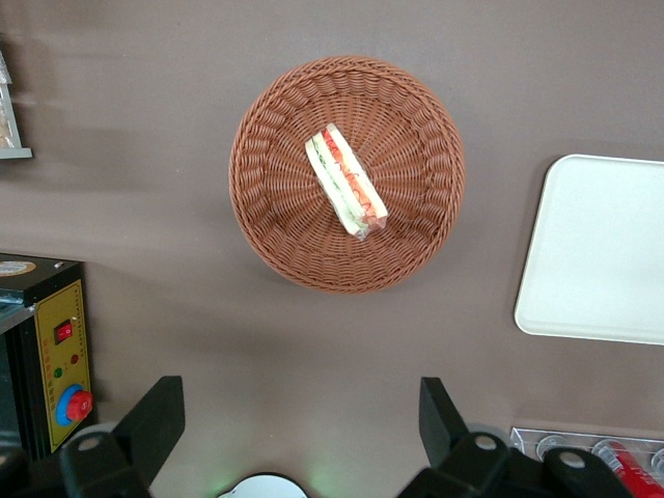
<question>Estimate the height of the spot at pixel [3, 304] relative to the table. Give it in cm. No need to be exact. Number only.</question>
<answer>13</answer>
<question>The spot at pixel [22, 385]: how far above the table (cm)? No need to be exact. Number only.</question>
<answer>13</answer>
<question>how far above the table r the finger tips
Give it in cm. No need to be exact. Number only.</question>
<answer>42</answer>
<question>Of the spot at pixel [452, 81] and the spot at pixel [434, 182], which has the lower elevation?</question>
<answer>spot at pixel [452, 81]</answer>
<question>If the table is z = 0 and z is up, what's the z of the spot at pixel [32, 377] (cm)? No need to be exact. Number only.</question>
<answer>12</answer>
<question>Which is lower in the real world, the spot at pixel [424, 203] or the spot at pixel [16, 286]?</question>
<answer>spot at pixel [424, 203]</answer>
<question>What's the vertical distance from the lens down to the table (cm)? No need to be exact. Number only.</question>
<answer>56</answer>
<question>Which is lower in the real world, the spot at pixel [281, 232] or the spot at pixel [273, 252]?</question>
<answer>spot at pixel [281, 232]</answer>
